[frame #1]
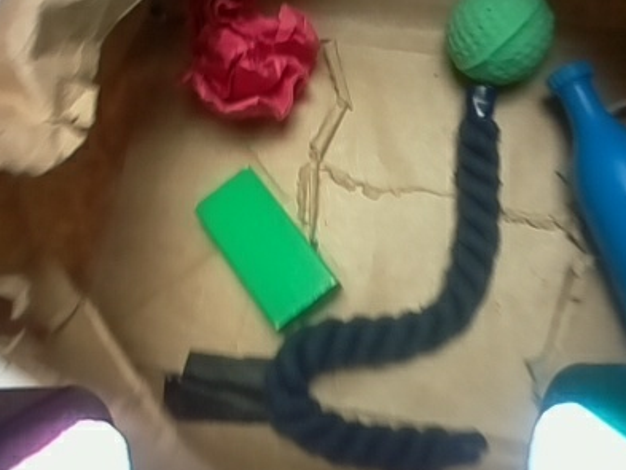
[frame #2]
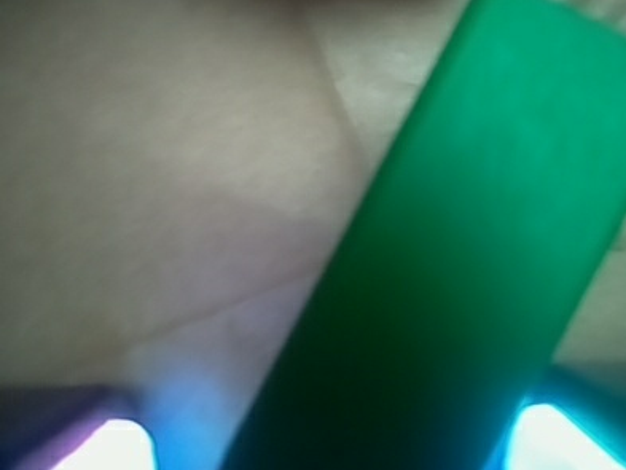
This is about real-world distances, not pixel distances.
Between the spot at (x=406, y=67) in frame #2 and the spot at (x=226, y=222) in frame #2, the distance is 4.1 centimetres.
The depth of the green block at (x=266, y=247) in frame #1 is 19.6 centimetres.
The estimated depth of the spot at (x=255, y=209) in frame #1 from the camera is 20.2 centimetres.
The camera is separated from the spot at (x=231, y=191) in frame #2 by 9.2 centimetres.
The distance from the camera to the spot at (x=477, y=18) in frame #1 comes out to 19.6 centimetres.
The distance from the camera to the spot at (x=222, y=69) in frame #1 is 19.4 centimetres.
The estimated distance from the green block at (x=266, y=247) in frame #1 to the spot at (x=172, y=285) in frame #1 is 4.8 centimetres.
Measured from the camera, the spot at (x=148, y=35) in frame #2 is 9.2 centimetres away.
